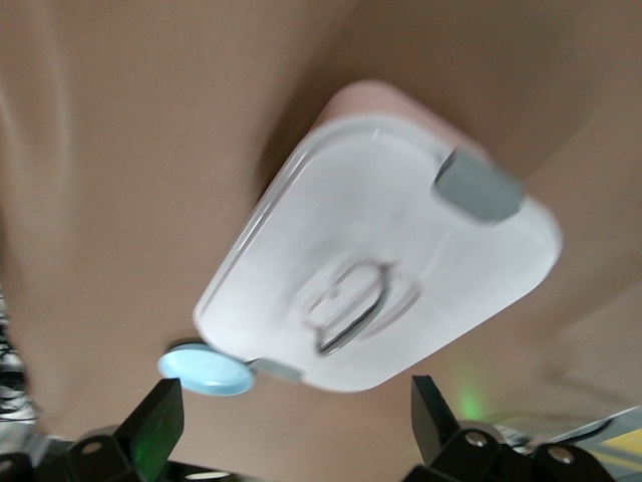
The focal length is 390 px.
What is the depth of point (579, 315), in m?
0.589
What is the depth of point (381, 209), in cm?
28.4
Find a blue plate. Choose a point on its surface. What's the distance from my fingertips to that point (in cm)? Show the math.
Where the fingertips would meet: at (297, 384), depth ≈ 16.4 cm
Blue plate: at (208, 372), depth ≈ 77.6 cm
Ahead = object depth − fingertip depth = 77.6 − 16.4 = 61.2 cm
Right of the fingertips ≈ -22.0 cm
Down from the fingertips ≈ 20.0 cm
Distance = √(ahead² + right² + down²) = √(61.2² + (-22.0)² + 20.0²) = 68.0 cm
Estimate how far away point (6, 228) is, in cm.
54.2
